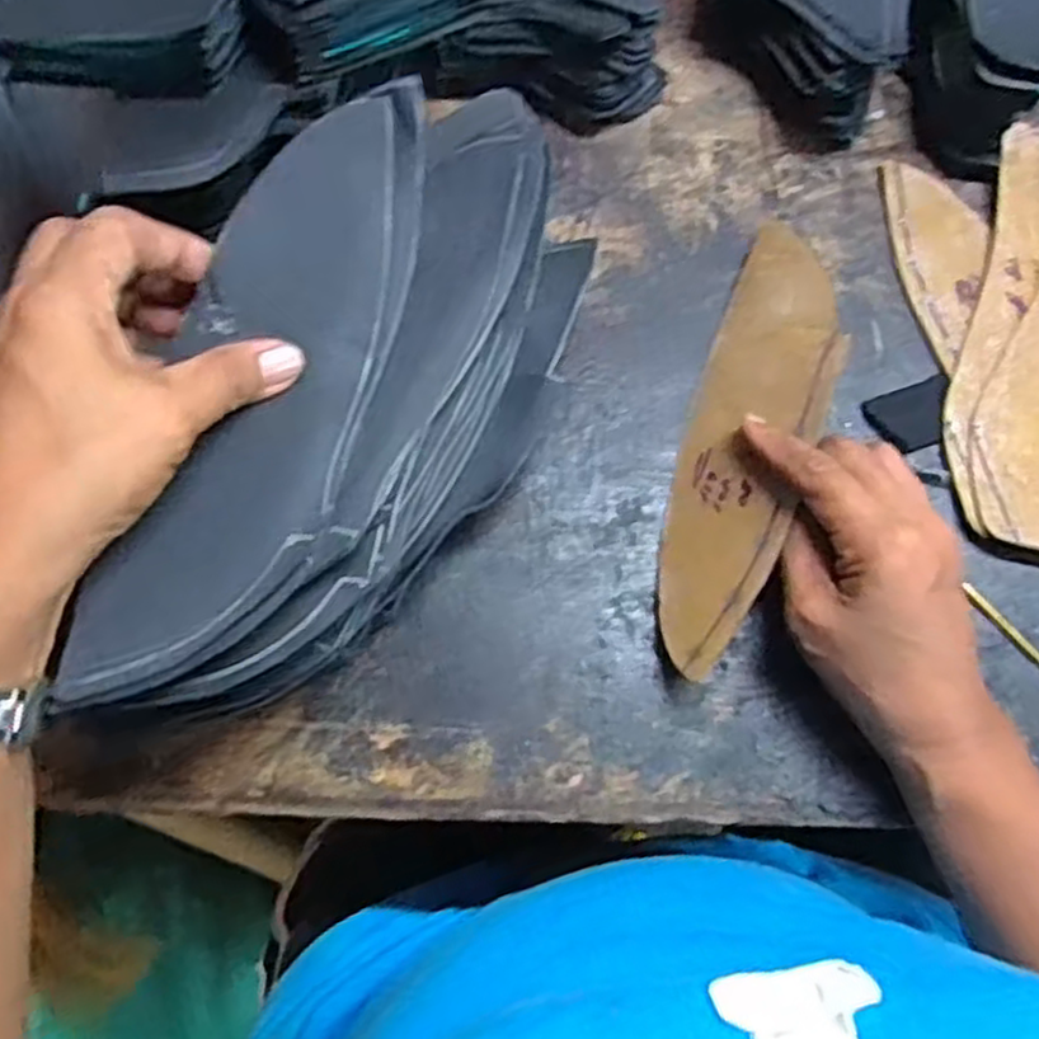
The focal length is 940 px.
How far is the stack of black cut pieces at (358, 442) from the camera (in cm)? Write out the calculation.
Edge pixels: (415, 81), (176, 710)
True size ≈ 25.1 cm
Apparent size = √((415 - 176)² + (710 - 81)²) = 673 px
Depth = focal length · true size / apparent size = 940 · 25.1 / 673 = 35.1 cm
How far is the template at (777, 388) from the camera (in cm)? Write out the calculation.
Edge pixels: (813, 247), (672, 668)
True size ≈ 19.1 cm
Apparent size = √((813 - 672)² + (668 - 247)²) = 444 px
Depth = focal length · true size / apparent size = 940 · 19.1 / 444 = 40.4 cm
